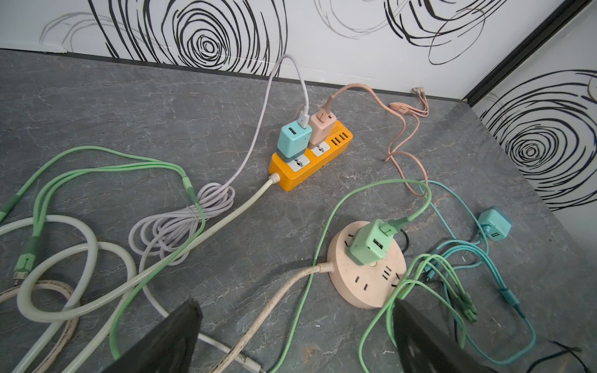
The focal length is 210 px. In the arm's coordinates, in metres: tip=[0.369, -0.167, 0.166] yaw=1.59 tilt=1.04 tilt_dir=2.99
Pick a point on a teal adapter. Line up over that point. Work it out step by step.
Teal adapter: at (293, 140)
Where the gripper would land: (257, 319)
Gap right in the picture ≈ 0.024 m
Gap up in the picture ≈ 0.183 m
Picture right, in the arm's axes = (cos(yaw), sin(yaw)) = (cos(1.59), sin(1.59)) = (-0.019, 1.000)
Picture up, in the arm's axes = (-sin(yaw), cos(yaw)) = (-1.000, -0.019)
Move = gap right · picture right + gap up · picture up = 0.024 · (-0.019, 1.000) + 0.183 · (-1.000, -0.019) = (-0.183, 0.021) m
New position = tip + move = (0.369, -0.167) + (-0.183, 0.021) = (0.186, -0.146) m
Length of the move = √((-0.183)² + 0.021²) = 0.184 m
Lined up before moving (within 0.02 m)? 0.184 ≥ 0.02, so no
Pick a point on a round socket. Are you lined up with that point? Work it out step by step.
Round socket: at (365, 284)
Where the gripper would land: (257, 319)
Gap right in the picture ≈ 0.128 m
Gap up in the picture ≈ 0.034 m
Picture right, in the arm's axes = (cos(yaw), sin(yaw)) = (cos(1.59), sin(1.59)) = (-0.019, 1.000)
Picture up, in the arm's axes = (-sin(yaw), cos(yaw)) = (-1.000, -0.019)
Move = gap right · picture right + gap up · picture up = 0.128 · (-0.019, 1.000) + 0.034 · (-1.000, -0.019) = (-0.036, 0.127) m
New position = tip + move = (0.369, -0.167) + (-0.036, 0.127) = (0.333, -0.040) m
Length of the move = √((-0.036)² + 0.127²) = 0.132 m
Lined up (within 0.02 m)? 0.132 ≥ 0.02, so no
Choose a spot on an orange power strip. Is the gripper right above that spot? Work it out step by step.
Orange power strip: at (339, 139)
Where the gripper would land: (257, 319)
Gap right in the picture ≈ 0.117 m
Gap up in the picture ≈ 0.249 m
Picture right, in the arm's axes = (cos(yaw), sin(yaw)) = (cos(1.59), sin(1.59)) = (-0.019, 1.000)
Picture up, in the arm's axes = (-sin(yaw), cos(yaw)) = (-1.000, -0.019)
Move = gap right · picture right + gap up · picture up = 0.117 · (-0.019, 1.000) + 0.249 · (-1.000, -0.019) = (-0.251, 0.112) m
New position = tip + move = (0.369, -0.167) + (-0.251, 0.112) = (0.118, -0.055) m
Length of the move = √((-0.251)² + 0.112²) = 0.275 m
Lined up (within 0.02 m)? 0.275 ≥ 0.02, so no
